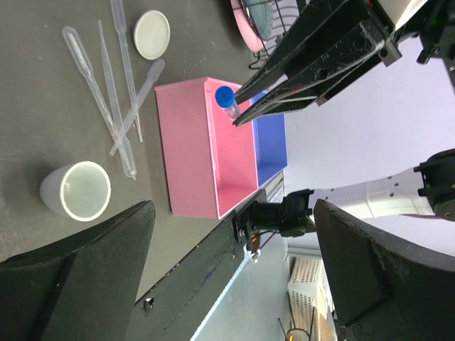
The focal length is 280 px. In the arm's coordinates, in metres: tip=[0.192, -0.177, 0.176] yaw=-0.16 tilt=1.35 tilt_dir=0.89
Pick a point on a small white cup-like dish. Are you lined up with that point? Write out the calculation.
Small white cup-like dish: pixel (75, 191)
Where the gripper would land, going straight down: (57, 207)
Offset right in the picture ≈ 0.016 m
Offset up in the picture ≈ 0.013 m
Picture right, in the arm's axes = (cos(yaw), sin(yaw)) = (cos(-0.16), sin(-0.16)) = (0.987, -0.159)
Picture up, in the arm's axes = (-sin(yaw), cos(yaw)) = (0.159, 0.987)
Move = offset right * picture right + offset up * picture up = 0.016 * (0.987, -0.159) + 0.013 * (0.159, 0.987) = (0.018, 0.010) m
New position = tip + move = (0.192, -0.177) + (0.018, 0.010) = (0.210, -0.167) m
Length of the move = sqrt(0.018^2 + 0.010^2) = 0.021 m
Lined up (within 0.02 m)? 0.021 >= 0.02, so no
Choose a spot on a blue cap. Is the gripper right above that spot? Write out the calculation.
Blue cap: pixel (225, 99)
Where the gripper would land, going straight down: (57, 207)
Offset right in the picture ≈ 0.021 m
Offset up in the picture ≈ 0.070 m
Picture right, in the arm's axes = (cos(yaw), sin(yaw)) = (cos(-0.16), sin(-0.16)) = (0.987, -0.159)
Picture up, in the arm's axes = (-sin(yaw), cos(yaw)) = (0.159, 0.987)
Move = offset right * picture right + offset up * picture up = 0.021 * (0.987, -0.159) + 0.070 * (0.159, 0.987) = (0.032, 0.066) m
New position = tip + move = (0.192, -0.177) + (0.032, 0.066) = (0.224, -0.111) m
Length of the move = sqrt(0.032^2 + 0.066^2) = 0.073 m
Lined up (within 0.02 m)? 0.073 >= 0.02, so no
